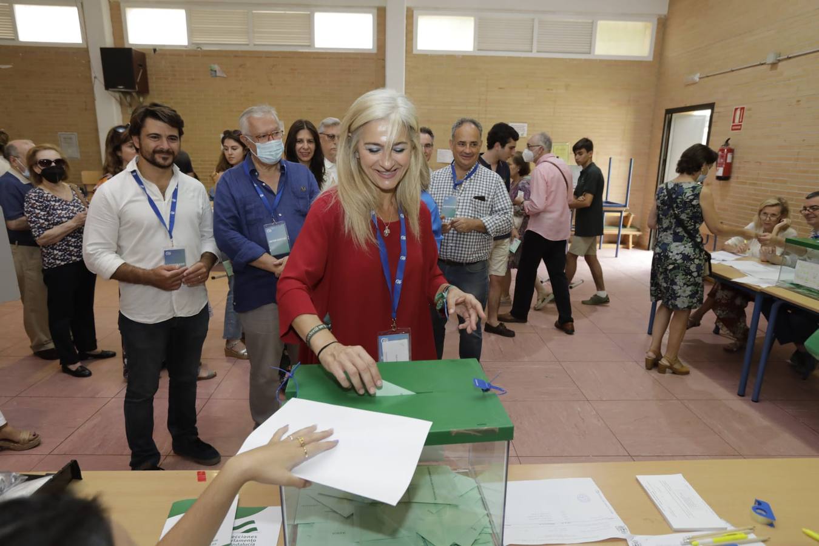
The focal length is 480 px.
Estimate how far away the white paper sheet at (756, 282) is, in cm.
356.2
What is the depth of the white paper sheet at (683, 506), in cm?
130.4
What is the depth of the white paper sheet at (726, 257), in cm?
436.3
